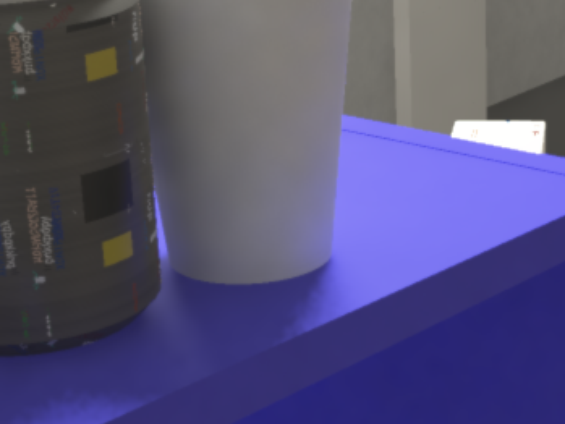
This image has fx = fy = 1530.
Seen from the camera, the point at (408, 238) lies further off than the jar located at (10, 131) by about 101 mm.
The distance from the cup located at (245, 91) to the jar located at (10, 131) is 75 mm.
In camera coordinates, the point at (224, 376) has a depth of 406 mm.
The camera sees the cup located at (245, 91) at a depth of 438 mm.
